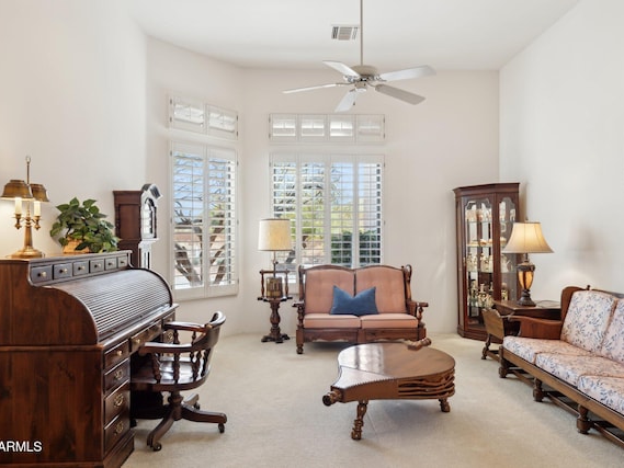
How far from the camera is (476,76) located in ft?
21.5

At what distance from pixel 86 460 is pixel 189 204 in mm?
3595

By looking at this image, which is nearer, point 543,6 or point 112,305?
point 112,305

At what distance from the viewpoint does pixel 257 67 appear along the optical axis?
21.0 feet

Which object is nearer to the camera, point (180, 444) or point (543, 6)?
point (180, 444)

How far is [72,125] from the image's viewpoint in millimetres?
3732

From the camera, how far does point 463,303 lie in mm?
6148

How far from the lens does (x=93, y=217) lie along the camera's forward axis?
3.49 meters

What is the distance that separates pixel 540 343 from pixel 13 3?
4.95m

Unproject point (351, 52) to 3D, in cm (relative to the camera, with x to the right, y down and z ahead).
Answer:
(52, -241, 583)

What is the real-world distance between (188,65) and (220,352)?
371cm

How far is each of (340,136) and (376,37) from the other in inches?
58.5

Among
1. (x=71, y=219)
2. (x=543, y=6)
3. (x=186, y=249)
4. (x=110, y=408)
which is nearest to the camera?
(x=110, y=408)

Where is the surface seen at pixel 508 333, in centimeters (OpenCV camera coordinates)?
(200, 101, 448)

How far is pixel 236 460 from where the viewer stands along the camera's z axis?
2.81m

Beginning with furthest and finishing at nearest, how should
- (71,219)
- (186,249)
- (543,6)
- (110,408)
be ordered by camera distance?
(186,249), (543,6), (71,219), (110,408)

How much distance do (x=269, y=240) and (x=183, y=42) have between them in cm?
271

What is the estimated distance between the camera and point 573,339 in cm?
403

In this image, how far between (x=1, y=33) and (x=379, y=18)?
3.62 m

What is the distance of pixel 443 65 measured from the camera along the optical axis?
20.8 feet

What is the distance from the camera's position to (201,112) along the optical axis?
19.2ft

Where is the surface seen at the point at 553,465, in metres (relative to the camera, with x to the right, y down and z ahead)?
(1.49, 1.43, 2.72)

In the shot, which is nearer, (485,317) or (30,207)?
(30,207)
